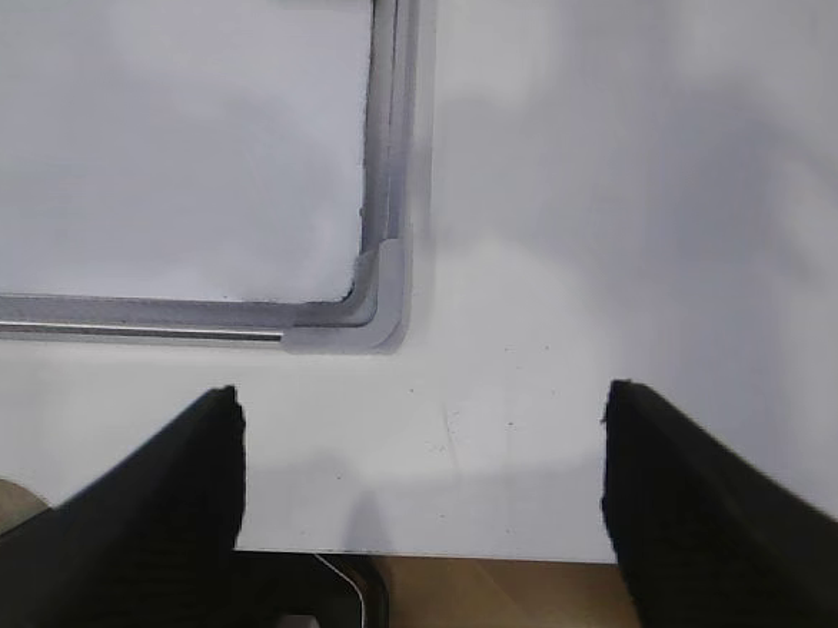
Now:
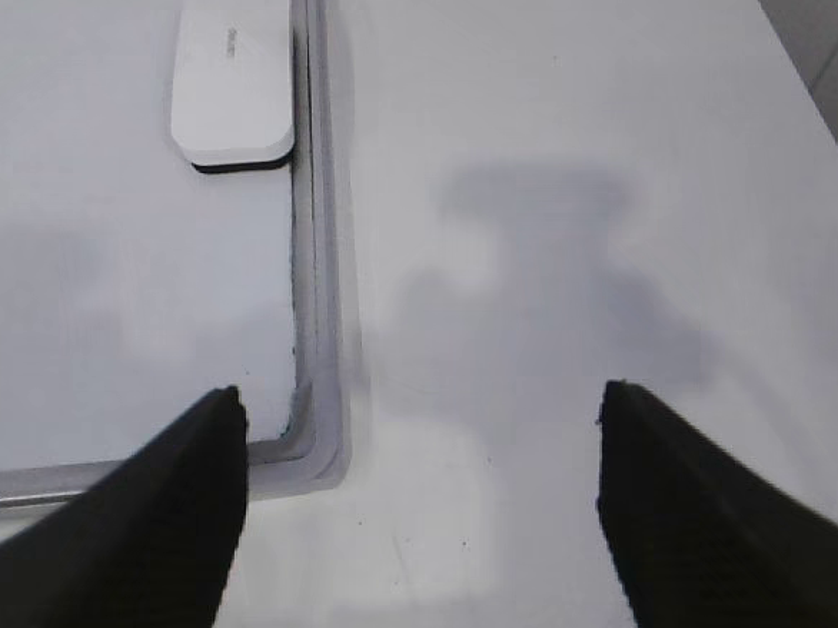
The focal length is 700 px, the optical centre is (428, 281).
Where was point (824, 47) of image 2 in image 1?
out of view
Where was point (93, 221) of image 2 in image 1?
[158, 35]
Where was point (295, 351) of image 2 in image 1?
[362, 213]
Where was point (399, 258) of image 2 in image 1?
[480, 119]
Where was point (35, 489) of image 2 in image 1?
[106, 319]
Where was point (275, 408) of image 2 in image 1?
[338, 270]
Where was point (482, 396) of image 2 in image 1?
[548, 284]
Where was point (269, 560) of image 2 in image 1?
[324, 413]
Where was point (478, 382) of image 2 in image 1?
[545, 268]
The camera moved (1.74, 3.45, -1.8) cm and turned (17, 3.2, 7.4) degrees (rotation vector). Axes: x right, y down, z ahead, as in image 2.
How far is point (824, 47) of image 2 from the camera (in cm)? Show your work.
Match in image 1: out of view, so can't triangulate
Depth by eye ≈ 77.4 cm
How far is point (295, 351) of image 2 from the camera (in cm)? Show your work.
Match in image 1: (362, 213)
Lens distortion: small
With the camera's turn undone = (362, 213) rotated by (-17, -3.2, -7.4) degrees = (326, 435)
Disparity in y = 435 - 351 = 84 px
Pixels from centre = 435 - 281 = 154 px
Depth = (focal length × move down - pixels from centre × move ahead) / disparity = (700 × 3.45 - 154 × (-1.8)) / 84 = (2415 - (-277.2)) / 84 = 2692.2 / 84 = 32.0 cm
